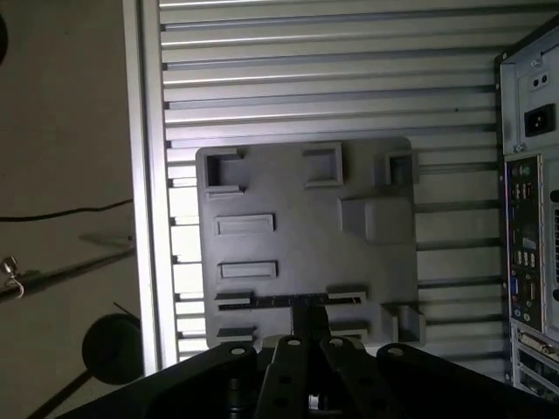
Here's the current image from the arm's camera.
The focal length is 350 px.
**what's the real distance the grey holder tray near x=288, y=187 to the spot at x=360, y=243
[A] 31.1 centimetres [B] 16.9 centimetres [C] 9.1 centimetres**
C

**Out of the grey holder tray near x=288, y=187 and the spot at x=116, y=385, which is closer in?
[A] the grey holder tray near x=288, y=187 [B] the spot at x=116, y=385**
A

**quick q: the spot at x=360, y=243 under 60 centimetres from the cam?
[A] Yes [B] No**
A

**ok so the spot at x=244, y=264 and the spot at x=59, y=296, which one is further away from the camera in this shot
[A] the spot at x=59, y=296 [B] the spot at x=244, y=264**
A

